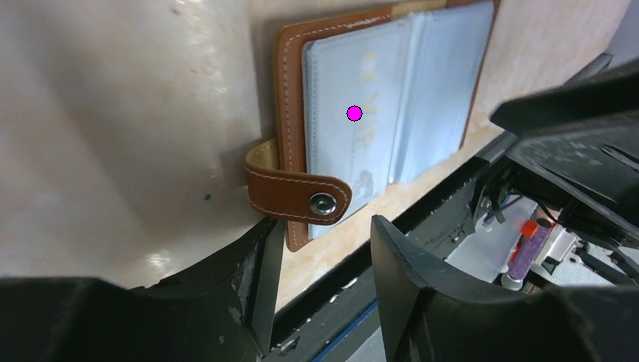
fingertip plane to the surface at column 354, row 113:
3 cm
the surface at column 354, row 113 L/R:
right
